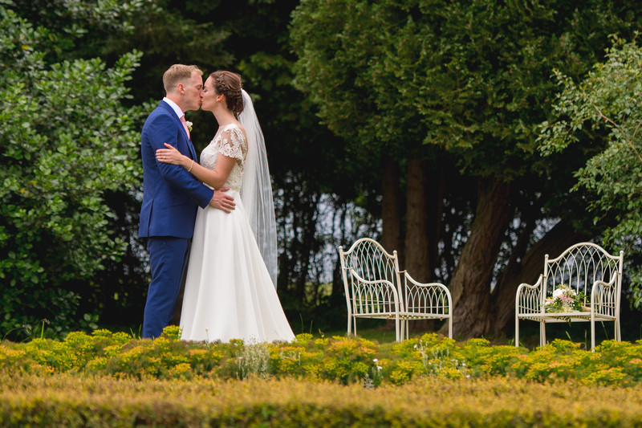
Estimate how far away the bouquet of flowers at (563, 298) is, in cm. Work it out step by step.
Edges: (545, 300), (585, 298)
Real span ≈ 38.1 cm
Span in pixels = √((585 - 545)² + (300 - 298)²) = 40 px
Focal length ≈ 1380 px
Distance from the camera = focal length · real span / span in pixels = 1380 · 38.1 / 40 = 1314.5 cm
